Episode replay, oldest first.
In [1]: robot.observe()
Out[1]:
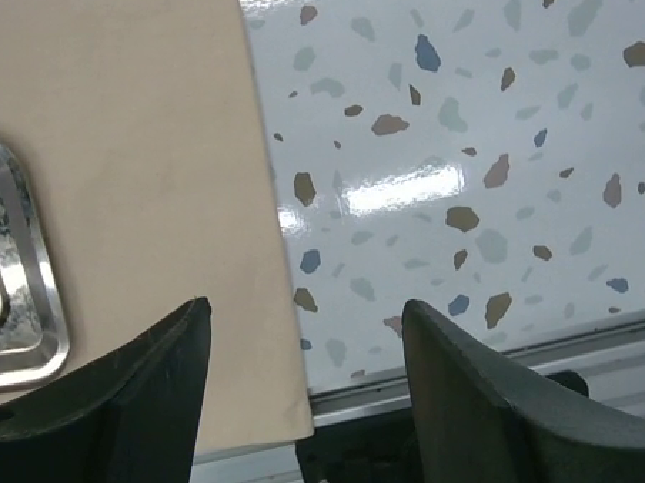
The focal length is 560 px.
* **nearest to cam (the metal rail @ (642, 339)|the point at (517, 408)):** the point at (517, 408)
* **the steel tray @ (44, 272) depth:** 332 mm
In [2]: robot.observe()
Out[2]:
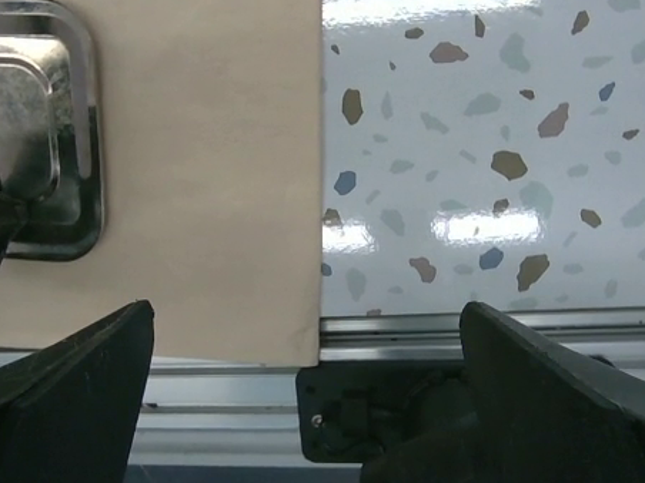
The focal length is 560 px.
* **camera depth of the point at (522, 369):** 106 mm
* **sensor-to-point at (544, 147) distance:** 328 mm
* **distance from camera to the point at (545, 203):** 335 mm
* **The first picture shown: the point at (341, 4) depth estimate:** 308 mm
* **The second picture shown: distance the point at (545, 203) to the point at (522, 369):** 252 mm
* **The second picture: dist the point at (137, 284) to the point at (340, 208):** 144 mm
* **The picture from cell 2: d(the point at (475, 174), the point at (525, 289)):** 79 mm
